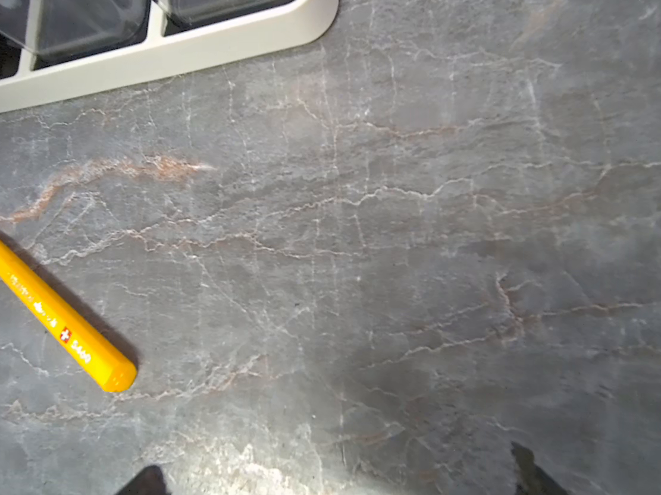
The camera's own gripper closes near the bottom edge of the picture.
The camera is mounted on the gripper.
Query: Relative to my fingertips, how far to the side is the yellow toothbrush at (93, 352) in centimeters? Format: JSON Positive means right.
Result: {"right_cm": -10.5}
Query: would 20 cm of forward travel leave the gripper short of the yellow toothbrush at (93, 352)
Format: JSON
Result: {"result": false}
